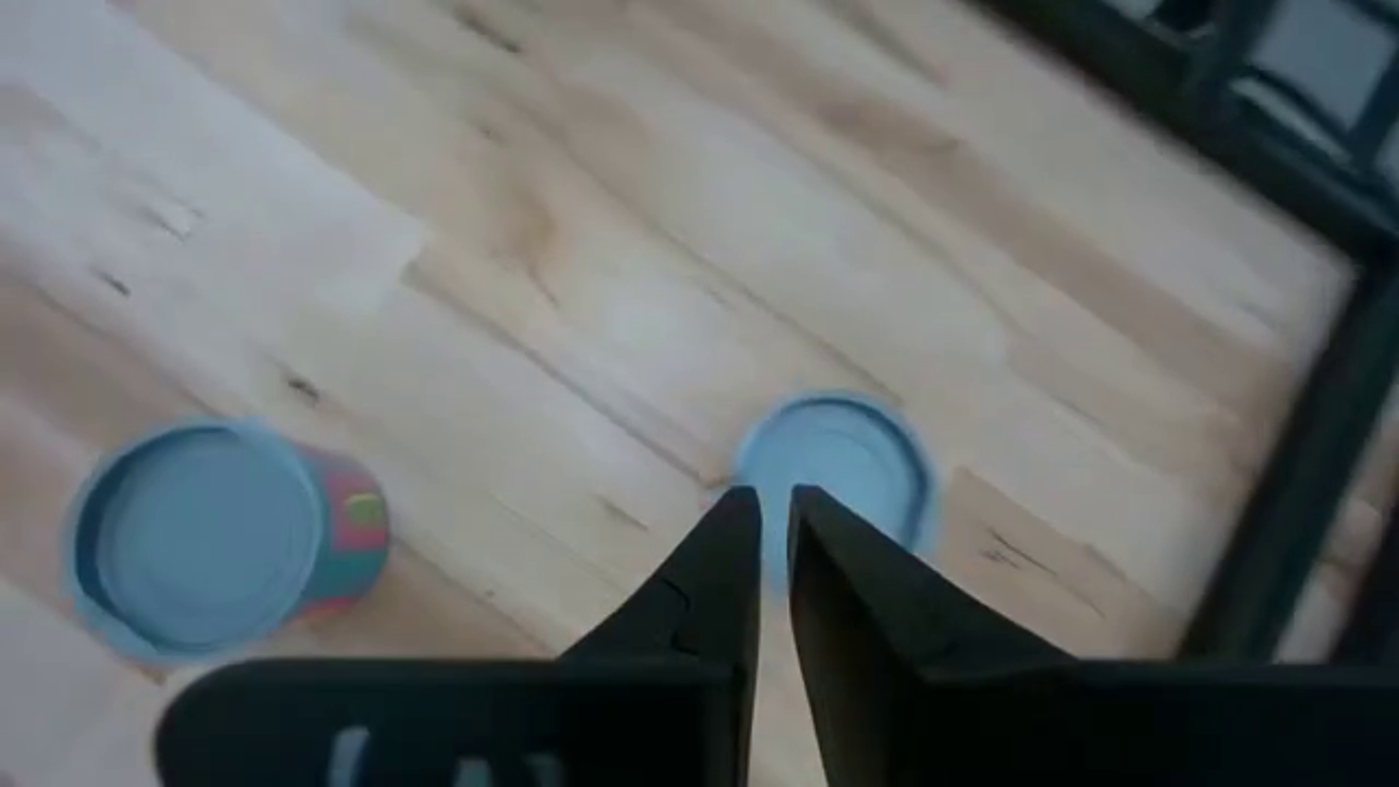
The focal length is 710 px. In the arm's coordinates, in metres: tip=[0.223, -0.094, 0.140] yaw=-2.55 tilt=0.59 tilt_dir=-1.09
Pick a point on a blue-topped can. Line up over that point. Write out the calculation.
Blue-topped can: pixel (215, 538)
Where the gripper would land: (704, 544)
Gap right in the picture ≈ -0.134 m
Gap up in the picture ≈ -0.002 m
Picture right, in the arm's axes = (cos(yaw), sin(yaw)) = (cos(-2.55), sin(-2.55)) = (-0.830, -0.558)
Picture up, in the arm's axes = (-sin(yaw), cos(yaw)) = (0.558, -0.830)
Move = gap right * picture right + gap up * picture up = -0.134 * (-0.830, -0.558) + (-0.002) * (0.558, -0.830) = (0.110, 0.076) m
Goal = tip + move = (0.223, -0.094) + (0.110, 0.076) = (0.333, -0.018) m
Length of the move = sqrt(0.110^2 + 0.076^2) = 0.134 m
Lined up to begin with (within 0.02 m)? 0.134 >= 0.02, so no
